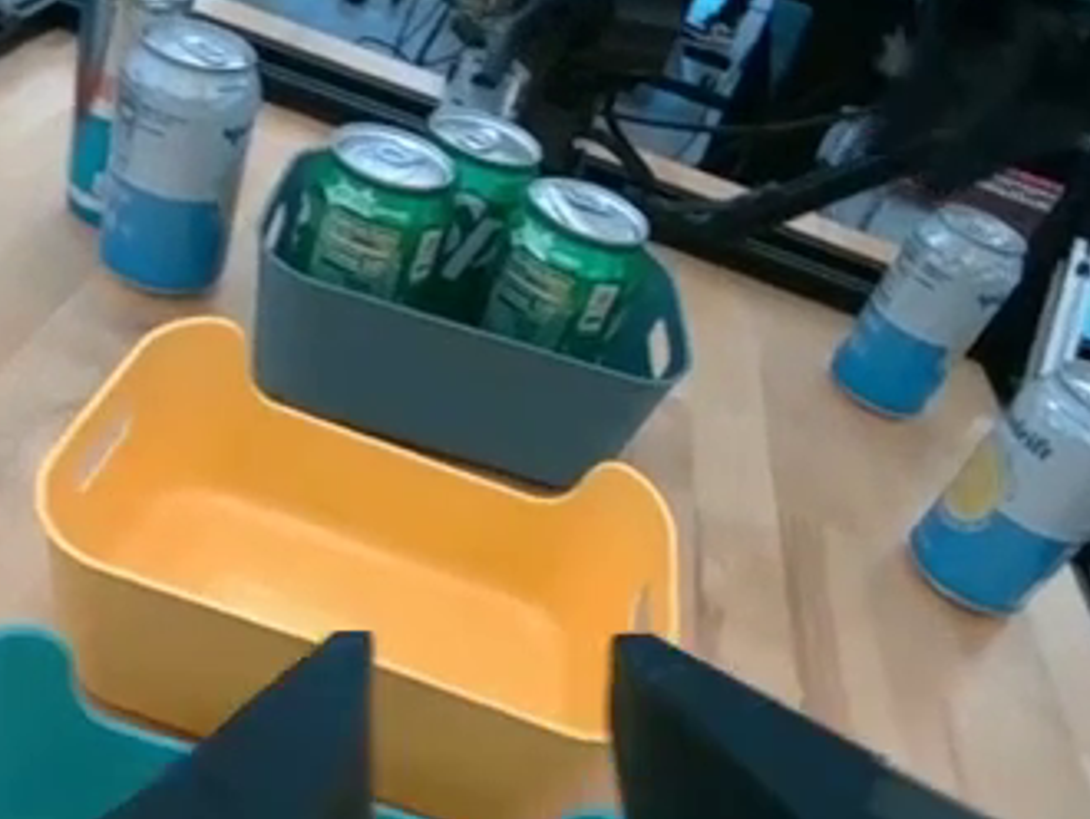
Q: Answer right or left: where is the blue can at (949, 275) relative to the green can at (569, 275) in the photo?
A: right
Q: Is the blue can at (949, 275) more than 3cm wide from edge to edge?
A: yes
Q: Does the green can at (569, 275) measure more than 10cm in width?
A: no
